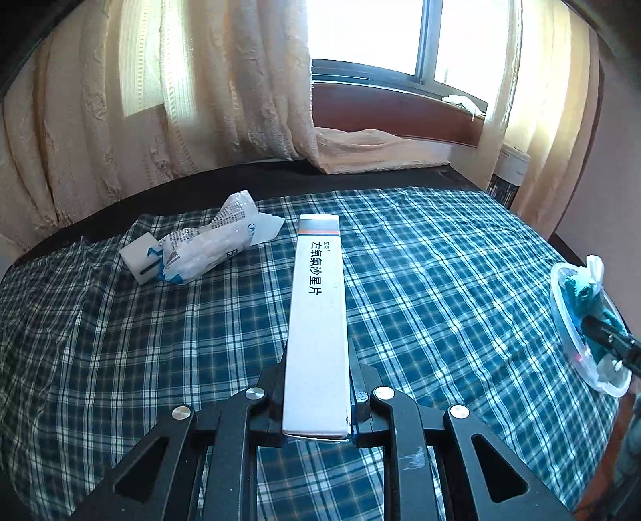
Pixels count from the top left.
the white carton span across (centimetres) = 1.9
